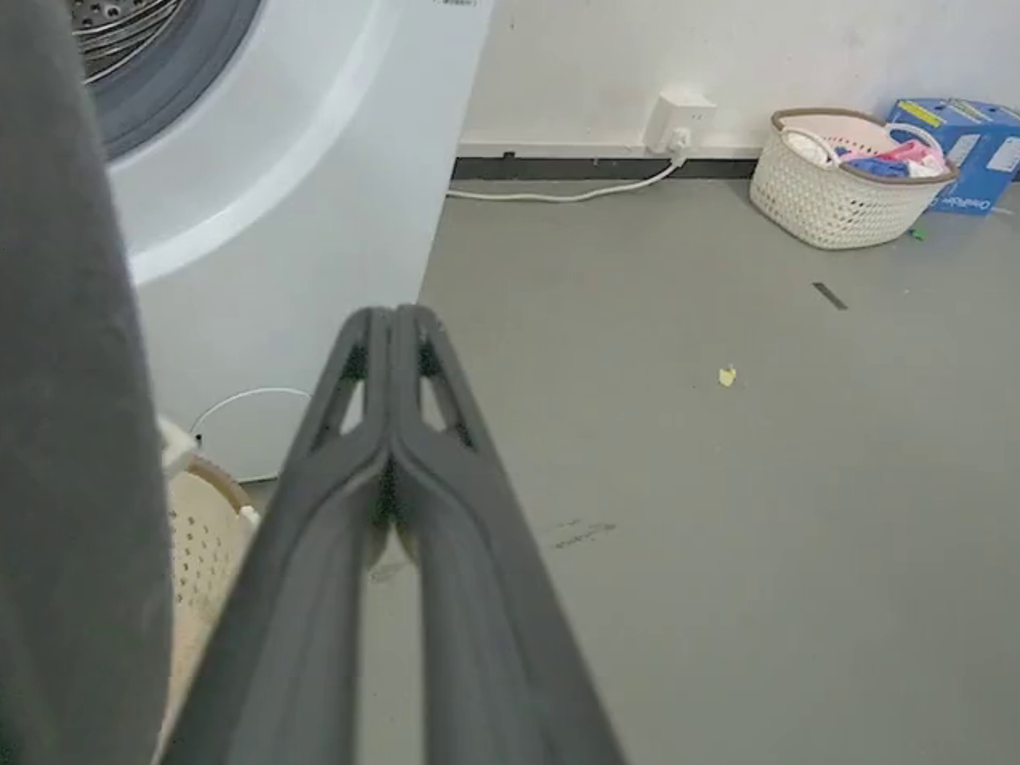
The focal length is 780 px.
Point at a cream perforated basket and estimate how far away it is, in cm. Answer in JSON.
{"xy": [836, 206], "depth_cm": 123.7}
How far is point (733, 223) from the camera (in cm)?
129.7
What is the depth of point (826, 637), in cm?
70.3
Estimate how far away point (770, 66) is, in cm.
128.0
